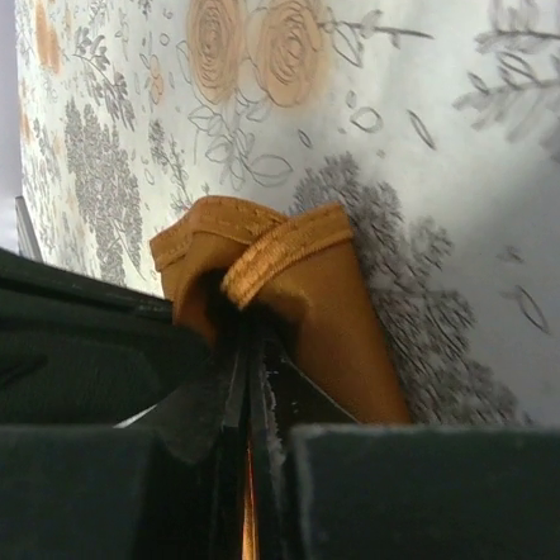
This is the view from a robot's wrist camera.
Which way is the cloth at (518, 98), left or right of the gripper jaws?
a) right
b) left
Answer:
a) right
Tell me how far into the scene the cloth at (518, 98) sits, measured from the camera.
a) 4 cm
b) 16 cm
c) 8 cm
d) 30 cm
Answer:
c) 8 cm
